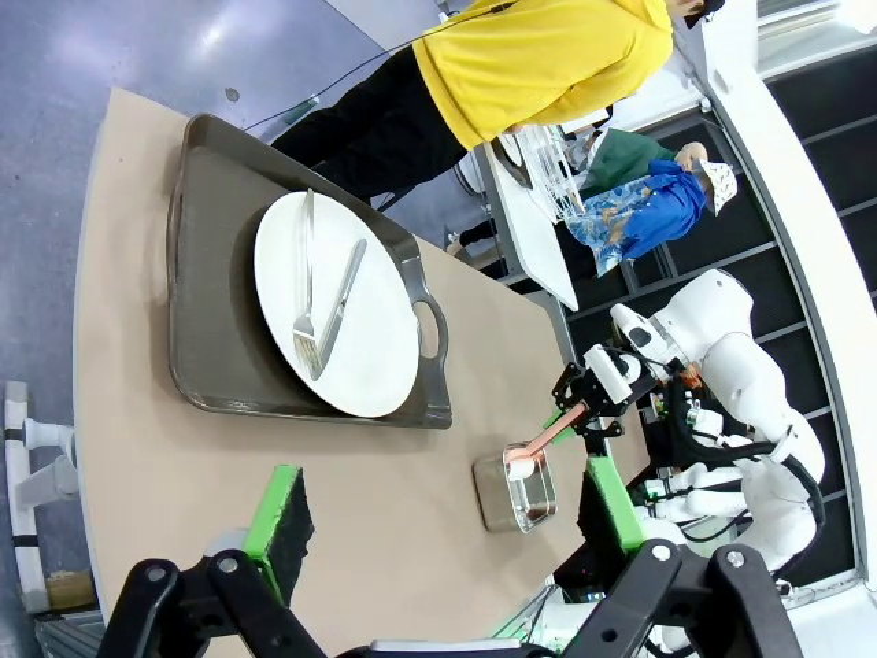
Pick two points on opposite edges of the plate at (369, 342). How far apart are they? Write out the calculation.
Physical size ≈ 24.9 cm
Opposite edges: (282, 198), (389, 411)
Apparent size = √((389 − 282)² + (411 − 198)²) = 238 px
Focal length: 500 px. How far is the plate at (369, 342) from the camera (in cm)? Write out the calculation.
Distance = focal length × physical size / apparent size = 500 × 24.9 / 238 = 52.3 cm
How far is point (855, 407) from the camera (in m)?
2.958
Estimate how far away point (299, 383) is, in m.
0.453
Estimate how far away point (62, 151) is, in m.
1.065
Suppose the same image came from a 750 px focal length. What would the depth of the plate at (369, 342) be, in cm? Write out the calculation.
Distance = focal length × physical size / apparent size = 750 × 24.9 / 238 = 78.5 cm
